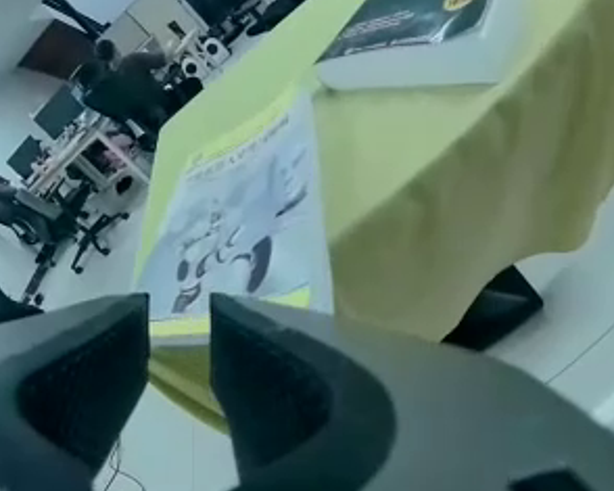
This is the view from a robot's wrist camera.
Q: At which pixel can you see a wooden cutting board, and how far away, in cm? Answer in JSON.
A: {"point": null, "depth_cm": null}
Q: Estimate the distance from the camera to point (x=5, y=314). I need it in cm. Answer in JSON.
A: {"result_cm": 94.1}
Q: Measure how far point (x=214, y=118) and point (x=420, y=44) are from each other. I need it in cm. Answer in JSON.
A: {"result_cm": 36.8}
Q: What's the distance to the white book at (x=234, y=209) from the camera position, in cm? Answer in JSON.
A: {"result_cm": 26.7}
